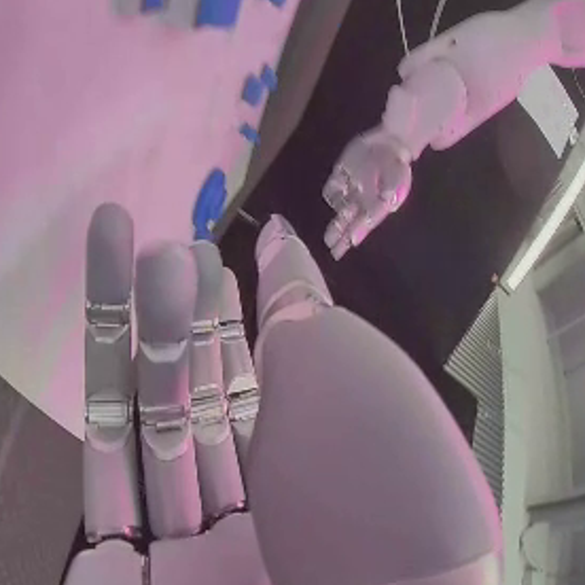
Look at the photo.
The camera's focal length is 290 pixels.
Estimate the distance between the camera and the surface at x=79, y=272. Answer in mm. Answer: The depth is 134 millimetres.
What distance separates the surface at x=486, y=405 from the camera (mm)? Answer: 1400 millimetres.
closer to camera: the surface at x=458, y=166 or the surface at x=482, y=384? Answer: The surface at x=458, y=166 is nearer.
